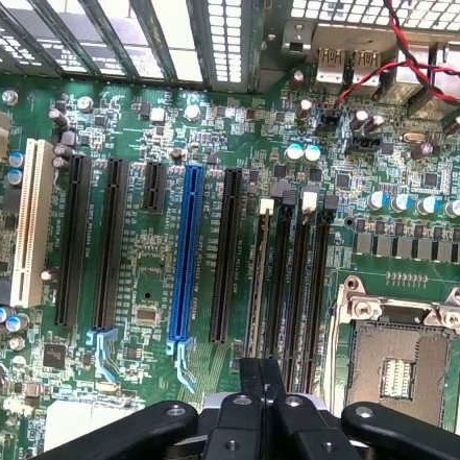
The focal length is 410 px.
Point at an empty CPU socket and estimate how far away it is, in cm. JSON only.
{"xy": [398, 360], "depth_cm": 21.3}
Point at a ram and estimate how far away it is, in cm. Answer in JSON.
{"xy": [260, 283], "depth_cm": 21.4}
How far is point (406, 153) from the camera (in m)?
0.215
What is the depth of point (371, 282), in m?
0.216
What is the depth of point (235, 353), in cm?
21.8
